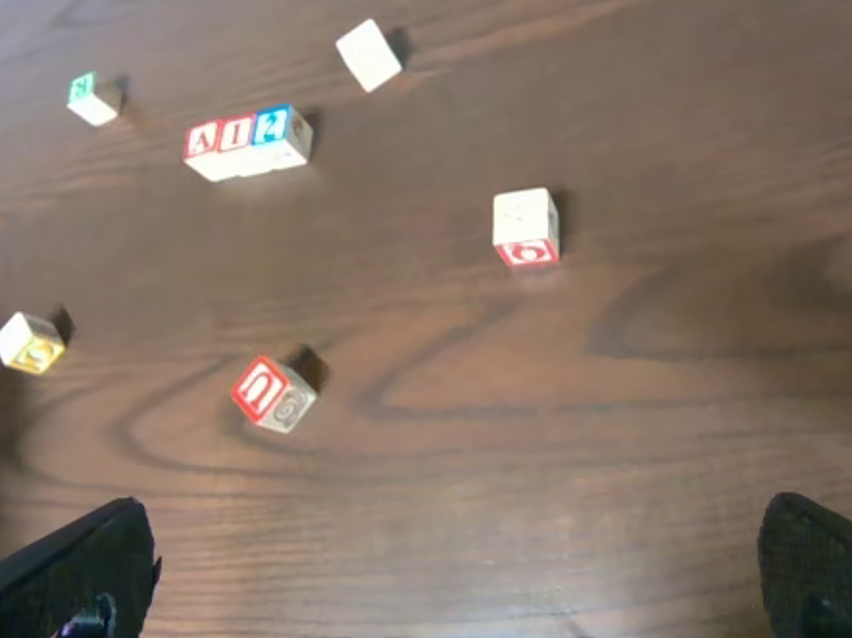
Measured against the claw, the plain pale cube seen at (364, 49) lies left.
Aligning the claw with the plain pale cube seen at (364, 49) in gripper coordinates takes 59 millimetres to the left and 61 millimetres up.
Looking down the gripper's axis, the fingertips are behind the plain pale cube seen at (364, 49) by 391 millimetres.
